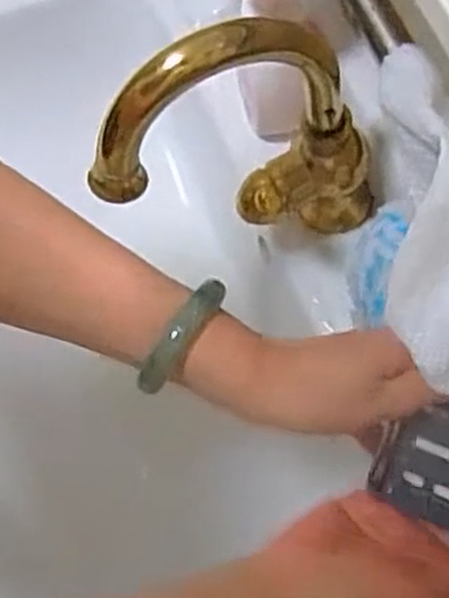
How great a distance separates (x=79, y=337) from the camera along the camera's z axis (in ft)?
1.294

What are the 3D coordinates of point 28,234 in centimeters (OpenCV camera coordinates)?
(-8.7, -2.8, 36.6)

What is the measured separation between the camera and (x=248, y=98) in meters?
0.632

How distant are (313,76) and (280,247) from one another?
187mm

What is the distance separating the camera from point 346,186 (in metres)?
0.567

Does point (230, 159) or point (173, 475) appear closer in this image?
point (173, 475)

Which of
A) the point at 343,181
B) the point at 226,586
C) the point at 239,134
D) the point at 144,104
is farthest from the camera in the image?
the point at 239,134

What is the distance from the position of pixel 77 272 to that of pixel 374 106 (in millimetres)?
324

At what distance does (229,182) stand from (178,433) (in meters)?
0.234

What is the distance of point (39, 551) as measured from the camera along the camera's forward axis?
0.565 m

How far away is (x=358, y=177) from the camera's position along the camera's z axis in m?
0.570

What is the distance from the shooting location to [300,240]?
0.624 meters

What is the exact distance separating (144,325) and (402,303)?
12.3 cm

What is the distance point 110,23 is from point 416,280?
517mm

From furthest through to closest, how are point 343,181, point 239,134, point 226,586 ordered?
1. point 239,134
2. point 343,181
3. point 226,586

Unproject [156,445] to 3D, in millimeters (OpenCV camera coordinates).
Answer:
(-51, 111, 606)

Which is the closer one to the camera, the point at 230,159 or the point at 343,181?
the point at 343,181

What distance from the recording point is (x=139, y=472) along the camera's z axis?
596 millimetres

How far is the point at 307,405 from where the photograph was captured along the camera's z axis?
0.393 m

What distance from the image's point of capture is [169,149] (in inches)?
28.39

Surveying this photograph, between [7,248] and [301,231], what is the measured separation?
30.5cm

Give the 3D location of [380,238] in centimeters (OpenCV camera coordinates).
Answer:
(9.8, -3.8, 50.0)

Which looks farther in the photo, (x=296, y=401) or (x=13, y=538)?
(x=13, y=538)
